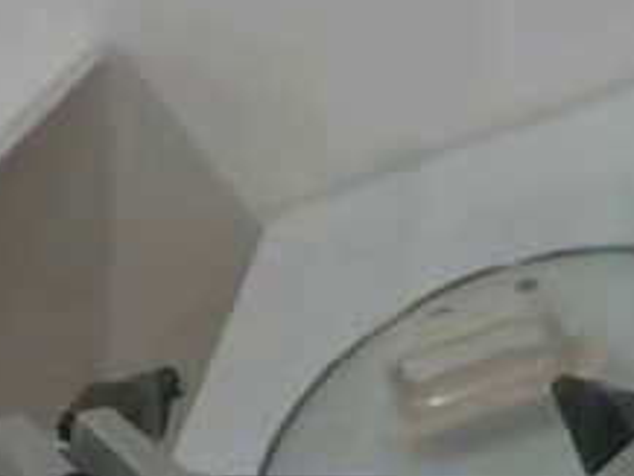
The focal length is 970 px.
<question>Depth estimate for pixel <562, 287>, please.</question>
<answer>0.564 m.</answer>
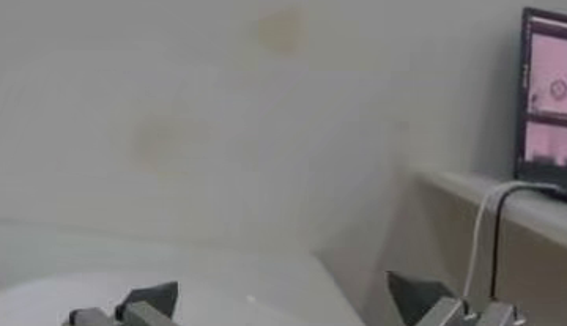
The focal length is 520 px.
<question>Depth estimate for pixel <337, 265>, please.</question>
<answer>0.801 m.</answer>
